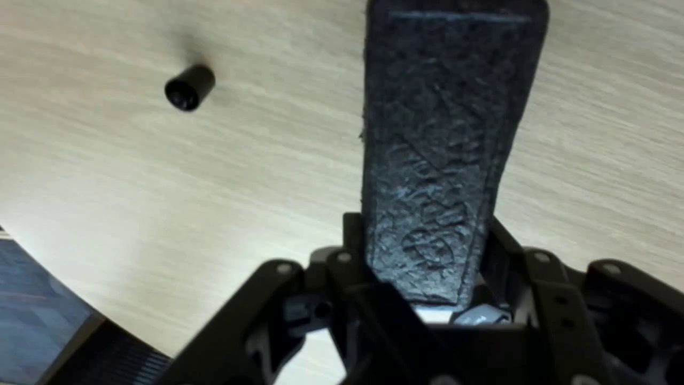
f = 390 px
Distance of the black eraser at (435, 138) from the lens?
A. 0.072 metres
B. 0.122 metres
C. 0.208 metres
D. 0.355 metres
B
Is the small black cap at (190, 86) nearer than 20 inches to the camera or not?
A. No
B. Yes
B
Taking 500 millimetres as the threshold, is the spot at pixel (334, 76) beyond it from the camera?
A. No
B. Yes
A
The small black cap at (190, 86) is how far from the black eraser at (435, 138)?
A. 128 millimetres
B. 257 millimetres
A
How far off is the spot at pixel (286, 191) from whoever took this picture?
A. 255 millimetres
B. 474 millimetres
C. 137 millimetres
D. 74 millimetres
A
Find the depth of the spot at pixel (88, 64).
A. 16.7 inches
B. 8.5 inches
B
